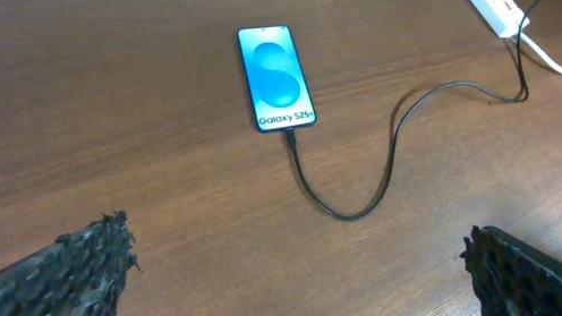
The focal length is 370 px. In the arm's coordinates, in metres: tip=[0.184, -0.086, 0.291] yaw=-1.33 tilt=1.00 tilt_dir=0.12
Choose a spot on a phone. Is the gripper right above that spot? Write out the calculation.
Phone: at (283, 105)
Going straight down, the gripper lands at: (243, 305)
Error right in the picture ≈ 0.029 m
Error up in the picture ≈ 0.224 m
Picture right, in the arm's axes = (cos(yaw), sin(yaw)) = (cos(-1.33), sin(-1.33)) = (0.238, -0.971)
Picture up, in the arm's axes = (-sin(yaw), cos(yaw)) = (0.971, 0.238)
Move = error right · picture right + error up · picture up = 0.029 · (0.238, -0.971) + 0.224 · (0.971, 0.238) = (0.224, 0.025) m
New position = tip + move = (0.184, -0.086) + (0.224, 0.025) = (0.408, -0.061) m
Distance to move = √(0.224² + 0.025²) = 0.225 m
Lined up (within 0.02 m)? 0.225 ≥ 0.02, so no
